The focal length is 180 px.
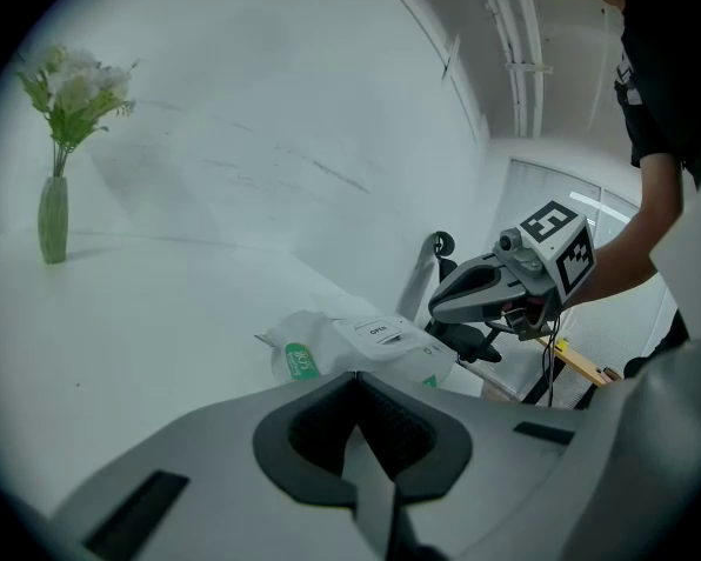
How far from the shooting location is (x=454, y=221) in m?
1.580

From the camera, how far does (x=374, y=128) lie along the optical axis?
2.074ft

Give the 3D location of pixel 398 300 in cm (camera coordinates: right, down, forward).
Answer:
(38.3, 16.1, 138.9)

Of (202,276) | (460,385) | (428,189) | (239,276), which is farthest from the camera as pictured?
(428,189)

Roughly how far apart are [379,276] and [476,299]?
2.981 ft

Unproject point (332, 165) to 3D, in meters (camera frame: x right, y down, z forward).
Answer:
(-0.070, -0.427, 0.595)

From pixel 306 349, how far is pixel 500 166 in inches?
111.11

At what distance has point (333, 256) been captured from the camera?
2.531 feet

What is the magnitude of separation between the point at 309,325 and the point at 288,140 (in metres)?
0.594

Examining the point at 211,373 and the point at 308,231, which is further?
the point at 308,231

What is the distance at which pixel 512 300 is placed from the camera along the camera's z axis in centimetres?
14.6

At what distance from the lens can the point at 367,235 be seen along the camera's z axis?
0.864 meters

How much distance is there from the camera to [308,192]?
0.584m

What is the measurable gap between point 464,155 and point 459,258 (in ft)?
3.647

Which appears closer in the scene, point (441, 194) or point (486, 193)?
point (441, 194)

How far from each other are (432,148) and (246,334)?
1.348 metres

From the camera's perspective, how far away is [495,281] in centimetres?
16.7

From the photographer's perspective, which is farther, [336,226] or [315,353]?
[336,226]

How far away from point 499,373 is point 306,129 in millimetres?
2927

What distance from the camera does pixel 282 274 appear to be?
15.87 inches

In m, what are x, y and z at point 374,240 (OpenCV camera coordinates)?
(0.126, -0.211, 0.915)

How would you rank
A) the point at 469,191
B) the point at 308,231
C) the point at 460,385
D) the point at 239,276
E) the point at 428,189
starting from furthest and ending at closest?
the point at 469,191, the point at 428,189, the point at 308,231, the point at 239,276, the point at 460,385

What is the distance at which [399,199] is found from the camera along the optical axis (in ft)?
3.000
